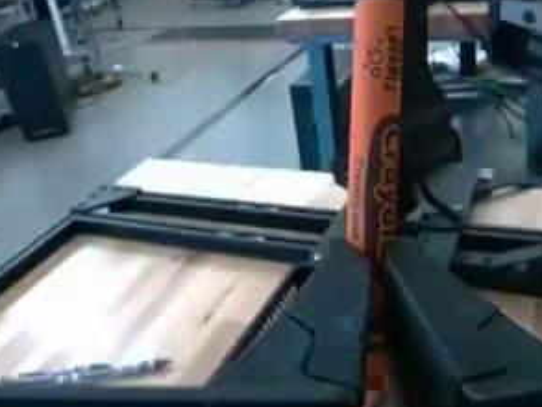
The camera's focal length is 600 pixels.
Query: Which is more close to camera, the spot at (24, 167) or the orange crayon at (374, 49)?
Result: The orange crayon at (374, 49)
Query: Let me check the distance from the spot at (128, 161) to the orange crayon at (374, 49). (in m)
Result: ~3.06 metres
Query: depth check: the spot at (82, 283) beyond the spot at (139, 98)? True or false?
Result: False
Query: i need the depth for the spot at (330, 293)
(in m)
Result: ~0.08 metres
